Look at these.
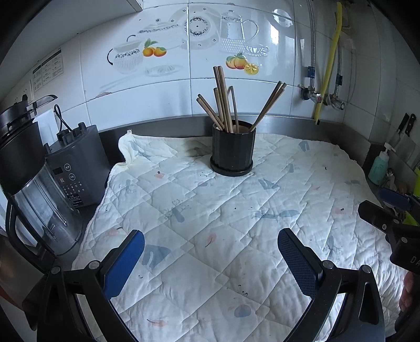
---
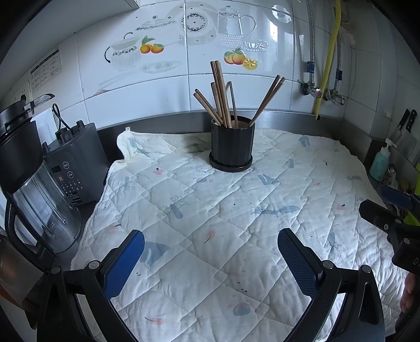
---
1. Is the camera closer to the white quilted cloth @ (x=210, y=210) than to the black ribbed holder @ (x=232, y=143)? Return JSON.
{"estimate": true}
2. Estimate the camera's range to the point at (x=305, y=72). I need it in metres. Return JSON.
{"estimate_m": 0.372}
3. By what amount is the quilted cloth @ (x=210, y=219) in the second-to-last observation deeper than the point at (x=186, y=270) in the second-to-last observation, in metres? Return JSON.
{"estimate_m": 0.078}
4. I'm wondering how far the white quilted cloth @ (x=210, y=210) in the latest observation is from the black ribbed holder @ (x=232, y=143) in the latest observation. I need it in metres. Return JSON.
{"estimate_m": 0.152}
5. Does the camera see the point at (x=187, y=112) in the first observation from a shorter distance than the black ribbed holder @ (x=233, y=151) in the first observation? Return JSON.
{"estimate": false}
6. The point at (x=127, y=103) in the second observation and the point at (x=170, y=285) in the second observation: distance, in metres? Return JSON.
{"estimate_m": 0.451}
